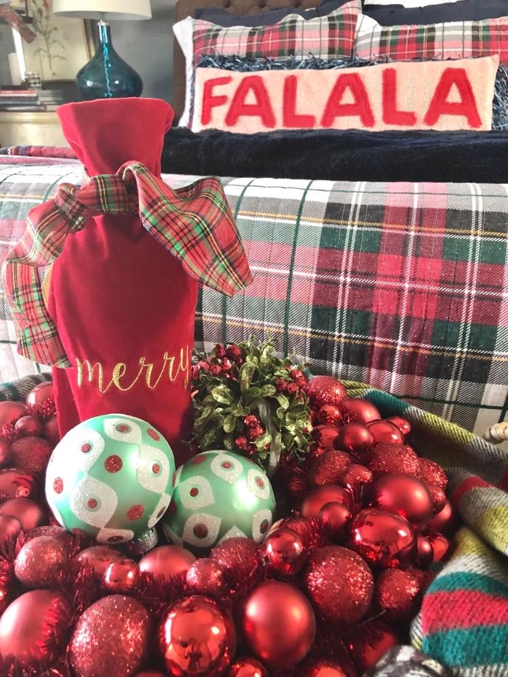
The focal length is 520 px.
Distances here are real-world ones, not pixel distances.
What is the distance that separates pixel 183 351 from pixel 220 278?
0.09 meters

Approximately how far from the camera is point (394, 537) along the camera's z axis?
43 cm

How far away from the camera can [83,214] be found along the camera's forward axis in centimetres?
45

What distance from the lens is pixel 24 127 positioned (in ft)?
8.61

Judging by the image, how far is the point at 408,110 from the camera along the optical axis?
1.47 metres

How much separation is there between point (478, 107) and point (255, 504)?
139 cm

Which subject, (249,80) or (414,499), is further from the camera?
(249,80)

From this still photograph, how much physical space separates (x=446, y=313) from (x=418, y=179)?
0.37 m

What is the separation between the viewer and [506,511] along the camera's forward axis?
48cm

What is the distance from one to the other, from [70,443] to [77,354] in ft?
0.27

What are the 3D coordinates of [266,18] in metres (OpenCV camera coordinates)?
(0.05, -1.21, 1.97)

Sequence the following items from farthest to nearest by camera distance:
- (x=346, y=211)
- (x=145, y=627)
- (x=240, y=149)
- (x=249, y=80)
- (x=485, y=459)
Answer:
(x=249, y=80)
(x=240, y=149)
(x=346, y=211)
(x=485, y=459)
(x=145, y=627)

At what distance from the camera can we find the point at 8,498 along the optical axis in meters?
0.51

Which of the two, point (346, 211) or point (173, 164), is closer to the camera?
point (346, 211)

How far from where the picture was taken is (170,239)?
0.42 meters

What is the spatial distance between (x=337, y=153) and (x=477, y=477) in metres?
0.73

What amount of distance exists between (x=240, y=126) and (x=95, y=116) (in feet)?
4.09

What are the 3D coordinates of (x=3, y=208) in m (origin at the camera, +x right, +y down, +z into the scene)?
(-0.45, -0.23, 0.93)

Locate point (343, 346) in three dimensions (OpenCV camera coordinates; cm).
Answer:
(13, 1, 79)

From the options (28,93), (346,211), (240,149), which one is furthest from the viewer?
(28,93)

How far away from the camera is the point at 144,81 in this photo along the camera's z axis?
2.73 metres

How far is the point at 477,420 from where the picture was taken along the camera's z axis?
761mm

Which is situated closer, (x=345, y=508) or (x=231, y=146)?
(x=345, y=508)
